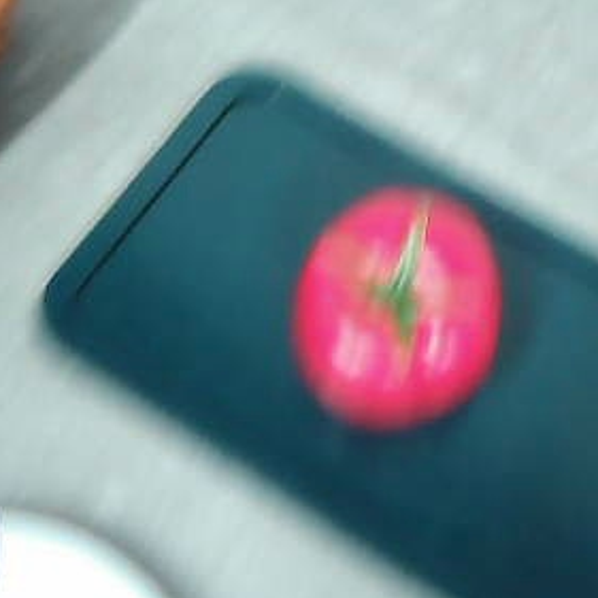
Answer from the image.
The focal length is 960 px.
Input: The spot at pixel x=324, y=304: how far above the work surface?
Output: It's 61 mm up.
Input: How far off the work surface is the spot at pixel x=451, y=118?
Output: It's 0 mm up.
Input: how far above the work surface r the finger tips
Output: The tips are 251 mm up.
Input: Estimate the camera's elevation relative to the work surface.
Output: It's 376 mm up.
